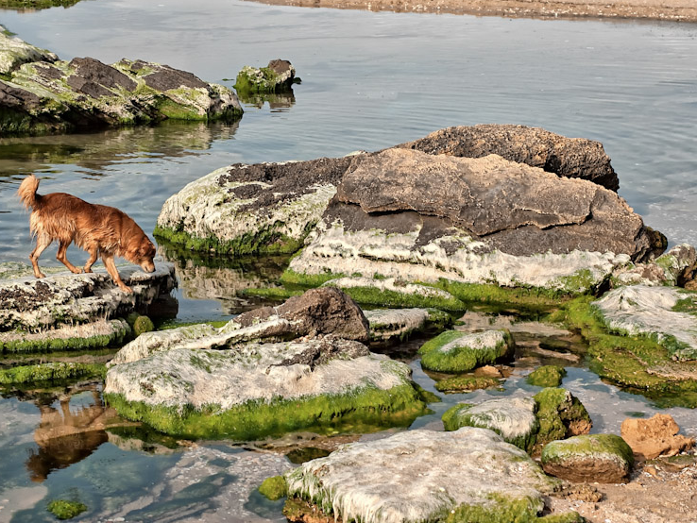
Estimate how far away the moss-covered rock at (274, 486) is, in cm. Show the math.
Edges: (258, 488), (287, 488)
Real size: about 30.2 cm
Size in the image = 287 - 258 = 29 px
Focal length: about 900 px
Distance = focal length * real size / size in the image = 900 * 30.2 / 29 = 937.2 cm
